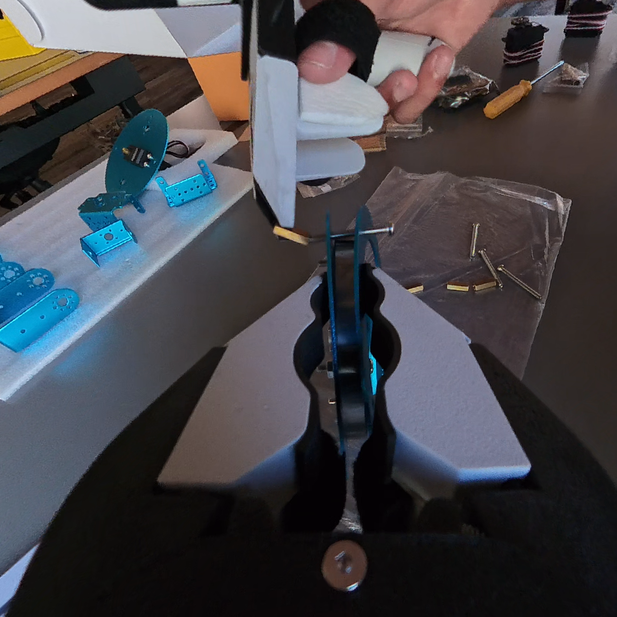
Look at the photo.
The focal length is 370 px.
distance from camera to the spot at column 29, row 582? Report lengths in mm.
=> The spot at column 29, row 582 sits about 57 mm away.
Say which is more distant from the camera: the spot at column 452, row 154 or the spot at column 167, row 339.
=> The farther one is the spot at column 452, row 154.
Which is the closer of the two, the spot at column 567, row 263 or the spot at column 604, row 74?
=> The nearer one is the spot at column 567, row 263.
Estimate how far from the lens the spot at column 193, row 31 is. Report lengths in mm.
=> About 580 mm.
